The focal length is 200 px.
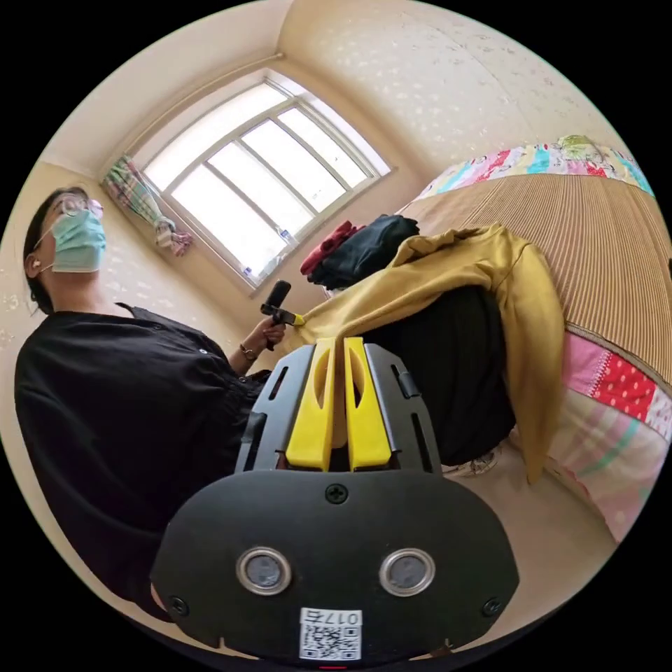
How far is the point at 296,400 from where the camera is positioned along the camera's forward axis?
0.078m

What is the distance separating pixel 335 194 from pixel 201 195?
3.999 feet

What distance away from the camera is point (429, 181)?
1.388 metres

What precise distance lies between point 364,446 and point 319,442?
16 millimetres

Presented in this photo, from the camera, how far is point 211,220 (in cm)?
127.6

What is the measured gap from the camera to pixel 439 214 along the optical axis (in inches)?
25.88

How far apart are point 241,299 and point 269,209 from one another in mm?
822

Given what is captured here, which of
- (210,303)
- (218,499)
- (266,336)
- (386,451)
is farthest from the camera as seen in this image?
(210,303)

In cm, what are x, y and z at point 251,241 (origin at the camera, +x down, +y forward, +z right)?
(-86.8, 144.6, -72.6)

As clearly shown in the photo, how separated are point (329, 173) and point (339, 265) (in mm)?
1528

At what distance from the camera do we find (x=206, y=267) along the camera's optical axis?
4.158ft

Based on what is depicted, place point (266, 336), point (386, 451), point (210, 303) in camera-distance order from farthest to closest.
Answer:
1. point (210, 303)
2. point (266, 336)
3. point (386, 451)

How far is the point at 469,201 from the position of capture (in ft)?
1.787

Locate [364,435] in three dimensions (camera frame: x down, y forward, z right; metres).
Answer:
(0.033, 0.066, 0.010)

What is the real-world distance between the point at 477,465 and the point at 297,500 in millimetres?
632

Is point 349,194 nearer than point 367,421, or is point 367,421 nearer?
point 367,421

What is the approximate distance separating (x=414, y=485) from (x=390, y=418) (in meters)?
0.029

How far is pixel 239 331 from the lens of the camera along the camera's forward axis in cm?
144.6

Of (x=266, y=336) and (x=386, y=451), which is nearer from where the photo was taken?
(x=386, y=451)

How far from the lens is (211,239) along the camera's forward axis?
128.6cm

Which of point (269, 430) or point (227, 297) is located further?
point (227, 297)

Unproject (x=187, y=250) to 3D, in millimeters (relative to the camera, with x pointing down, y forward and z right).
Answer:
(-719, 1156, -1153)

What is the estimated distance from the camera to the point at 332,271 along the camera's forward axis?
69.1 cm
